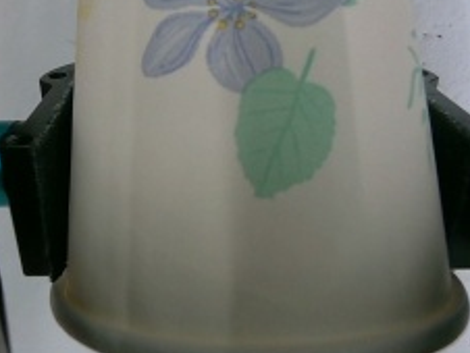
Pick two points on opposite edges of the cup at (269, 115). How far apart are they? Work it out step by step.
True size ≈ 4.9 cm
Edges: (75, 115), (425, 115)
Size in the image = 425 − 75 = 350 px
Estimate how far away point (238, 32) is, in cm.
5.5
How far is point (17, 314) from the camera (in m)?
0.180
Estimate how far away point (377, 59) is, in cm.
5.8
